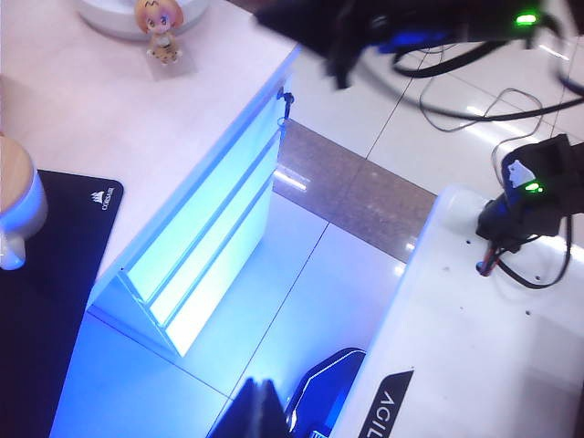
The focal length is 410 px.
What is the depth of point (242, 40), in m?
0.62
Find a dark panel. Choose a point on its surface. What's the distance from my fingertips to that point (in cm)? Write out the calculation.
Where the fingertips would meet: at (259, 386), depth ≈ 9.5 cm
Dark panel: at (388, 401), depth ≈ 42.2 cm
Ahead = object depth − fingertip depth = 42.2 − 9.5 = 32.7 cm
Right of the fingertips ≈ 9.9 cm
Down from the fingertips ≈ 14.7 cm
Total distance = √(ahead² + right² + down²) = √(32.7² + 9.9² + 14.7²) = 37.2 cm
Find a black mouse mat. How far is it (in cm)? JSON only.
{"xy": [55, 274], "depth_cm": 43.2}
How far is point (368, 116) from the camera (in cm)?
156.9
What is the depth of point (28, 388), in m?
0.39
